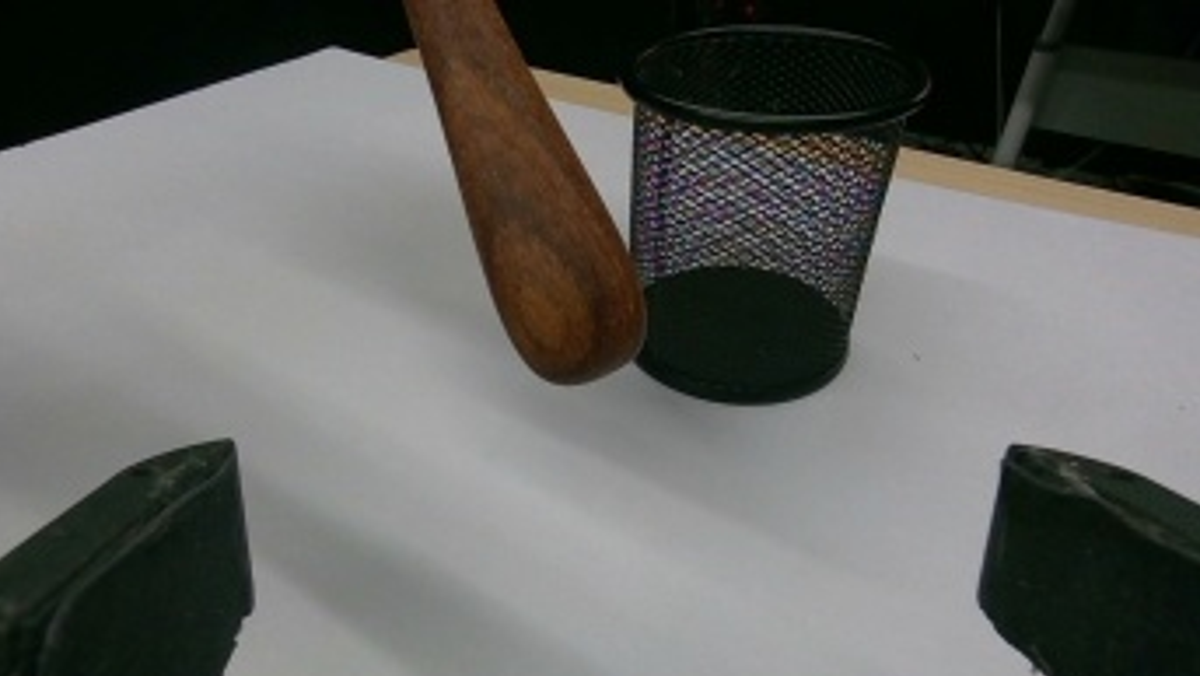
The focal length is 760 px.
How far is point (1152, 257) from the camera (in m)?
0.319
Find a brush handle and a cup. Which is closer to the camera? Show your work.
Brush handle: pixel (554, 253), depth ≈ 14.6 cm
Cup: pixel (809, 82), depth ≈ 25.2 cm
Depths: 14.6 < 25.2
Closer: brush handle
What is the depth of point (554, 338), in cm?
14.7
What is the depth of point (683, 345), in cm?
25.5
